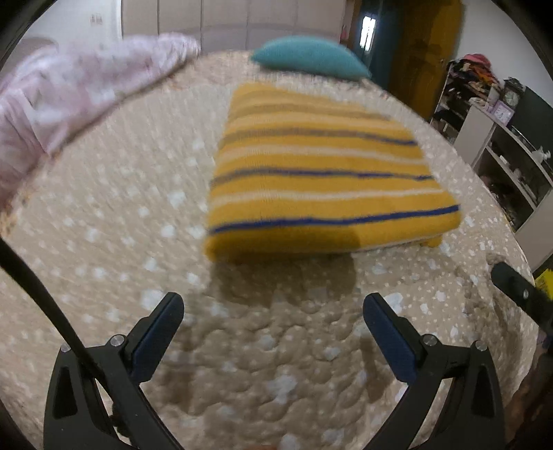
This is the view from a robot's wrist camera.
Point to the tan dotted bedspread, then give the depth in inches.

103,242, 6 inches

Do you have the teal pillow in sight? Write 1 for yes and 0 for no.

1

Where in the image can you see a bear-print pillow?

no bear-print pillow visible

